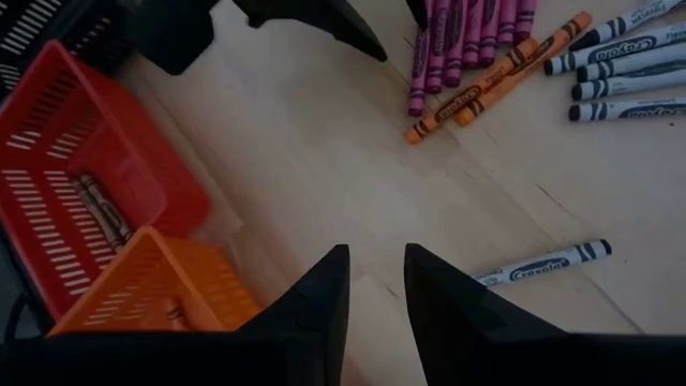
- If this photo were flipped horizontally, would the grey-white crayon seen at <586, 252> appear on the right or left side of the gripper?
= left
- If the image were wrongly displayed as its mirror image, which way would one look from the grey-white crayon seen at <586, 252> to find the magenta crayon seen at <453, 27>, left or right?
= right
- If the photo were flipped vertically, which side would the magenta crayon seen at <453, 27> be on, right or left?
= right
